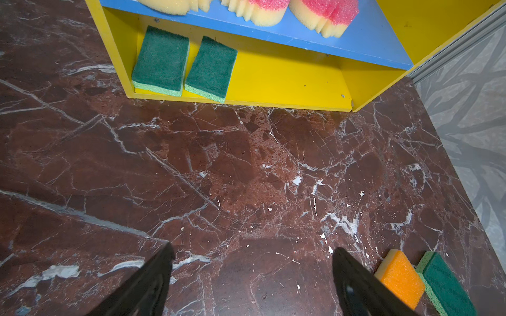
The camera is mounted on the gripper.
A graduated filter darkens the photo progressively toward its bottom edge. Which of the green sponge @ (160, 66) or the orange sponge @ (396, 273) gets darkened more? the orange sponge
To list the orange sponge @ (396, 273) ahead of the green sponge @ (160, 66) when naming things across the image from one edge to the other, which edge, right or left, do you begin at? right
If the orange sponge @ (396, 273)'s image x-coordinate (increasing rightward) were mistakenly reported using the green sponge @ (160, 66)'s, would the value be too small or too large? too small
To centre the blue board @ (368, 43) in view, should the wrist camera pan left or right? right
If you crop this photo from the top edge downward, is the orange sponge @ (396, 273) the last of the two to be cut away, compared with the green sponge @ (160, 66)? yes
